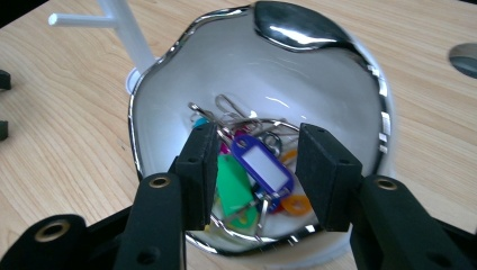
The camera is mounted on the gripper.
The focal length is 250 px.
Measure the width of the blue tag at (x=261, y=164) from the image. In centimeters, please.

About 1.8 centimeters

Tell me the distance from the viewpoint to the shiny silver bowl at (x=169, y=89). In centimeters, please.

About 15.6 centimeters

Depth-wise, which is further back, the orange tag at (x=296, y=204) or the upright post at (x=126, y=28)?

The upright post

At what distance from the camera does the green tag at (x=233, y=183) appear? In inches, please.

About 5.9 inches

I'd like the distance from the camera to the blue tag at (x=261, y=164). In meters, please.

About 0.146 meters

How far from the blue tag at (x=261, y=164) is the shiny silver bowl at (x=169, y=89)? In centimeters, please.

About 7.5 centimeters

